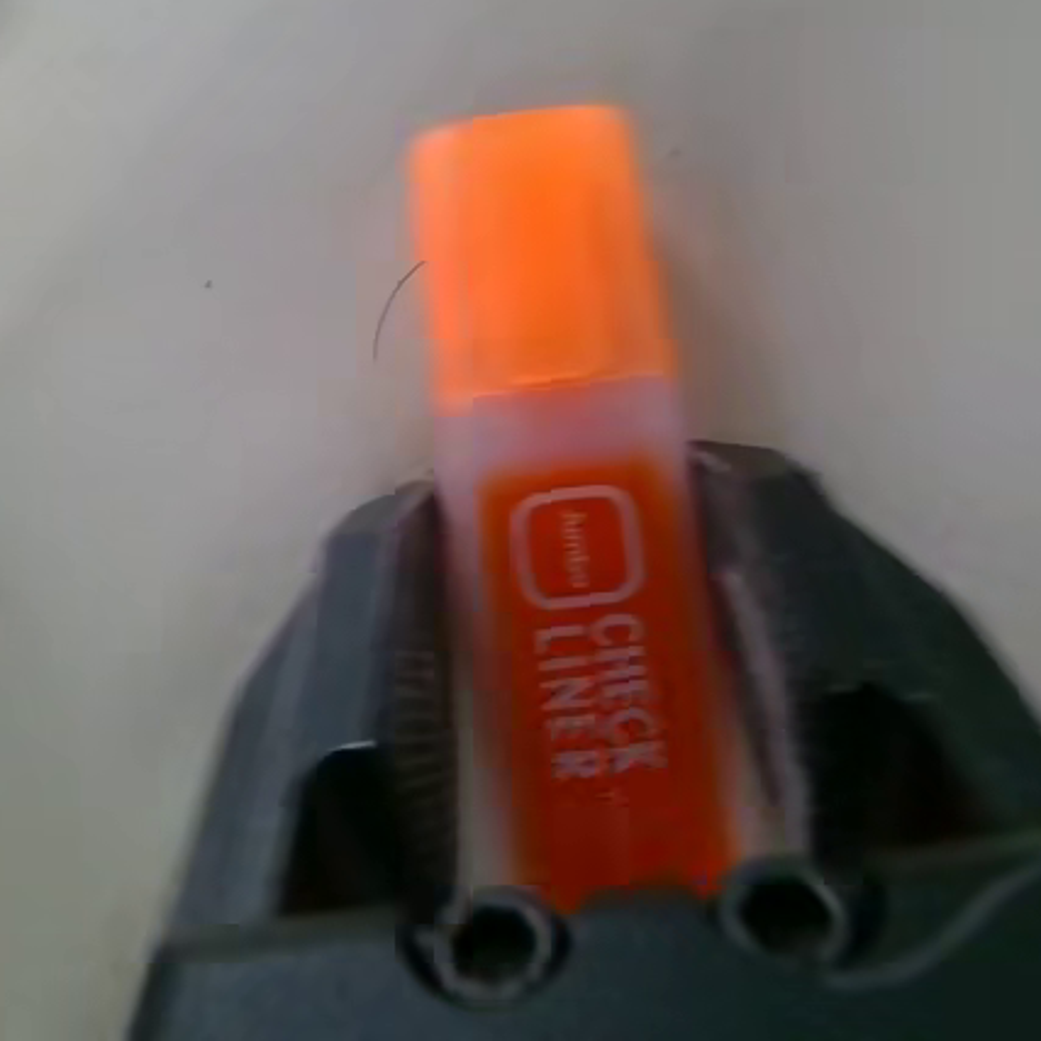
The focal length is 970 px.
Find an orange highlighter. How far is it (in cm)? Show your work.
Position in the image: (596, 676)
Opposite edges: (447, 529), (688, 488)
Apparent size = sqrt((688 - 447)**2 + (529 - 488)**2) = 244 px
Physical size ~ 2.3 cm
Depth = focal length * physical size / apparent size = 970 * 2.3 / 244 = 9.1 cm
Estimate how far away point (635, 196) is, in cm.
9.8
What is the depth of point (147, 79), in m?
0.122
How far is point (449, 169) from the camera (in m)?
0.100
